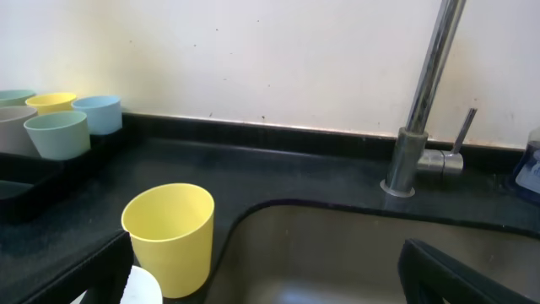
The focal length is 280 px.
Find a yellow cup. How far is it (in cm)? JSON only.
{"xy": [167, 215], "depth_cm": 27.1}
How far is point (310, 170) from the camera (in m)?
0.462
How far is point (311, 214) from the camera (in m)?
0.381
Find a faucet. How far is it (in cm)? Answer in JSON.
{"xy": [413, 159], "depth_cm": 37.6}
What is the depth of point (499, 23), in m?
0.390
